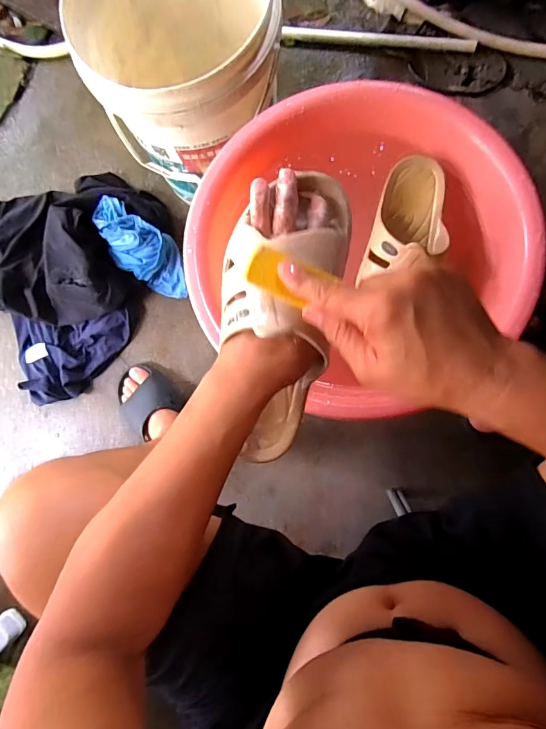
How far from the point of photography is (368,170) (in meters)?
0.61

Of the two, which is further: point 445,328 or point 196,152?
point 196,152

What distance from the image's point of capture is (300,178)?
350 mm

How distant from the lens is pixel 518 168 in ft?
1.69

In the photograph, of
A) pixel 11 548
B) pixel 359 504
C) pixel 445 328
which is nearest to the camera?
pixel 445 328

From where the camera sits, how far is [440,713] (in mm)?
273

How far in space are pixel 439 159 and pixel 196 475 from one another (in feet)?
1.81

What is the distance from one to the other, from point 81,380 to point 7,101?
717 mm

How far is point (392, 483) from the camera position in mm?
796

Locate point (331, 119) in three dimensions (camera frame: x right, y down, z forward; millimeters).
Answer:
(84, -351, 571)

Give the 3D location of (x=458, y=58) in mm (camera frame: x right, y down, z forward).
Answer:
(398, -658, 858)

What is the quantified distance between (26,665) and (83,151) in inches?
40.22

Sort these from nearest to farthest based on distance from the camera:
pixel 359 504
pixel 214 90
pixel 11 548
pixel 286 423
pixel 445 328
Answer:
pixel 445 328, pixel 11 548, pixel 286 423, pixel 214 90, pixel 359 504

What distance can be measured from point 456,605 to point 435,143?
0.57 meters

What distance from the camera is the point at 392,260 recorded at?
537mm

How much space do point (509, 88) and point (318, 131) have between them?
552mm

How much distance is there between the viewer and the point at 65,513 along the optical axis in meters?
0.33

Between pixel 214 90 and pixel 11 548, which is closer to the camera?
pixel 11 548

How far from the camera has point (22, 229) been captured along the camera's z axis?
0.88m

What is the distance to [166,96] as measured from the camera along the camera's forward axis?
0.54m

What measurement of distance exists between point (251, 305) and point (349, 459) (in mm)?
564

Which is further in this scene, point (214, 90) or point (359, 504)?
point (359, 504)

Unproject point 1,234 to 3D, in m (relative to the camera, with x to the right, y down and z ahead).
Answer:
(-0.603, -0.288, 0.887)
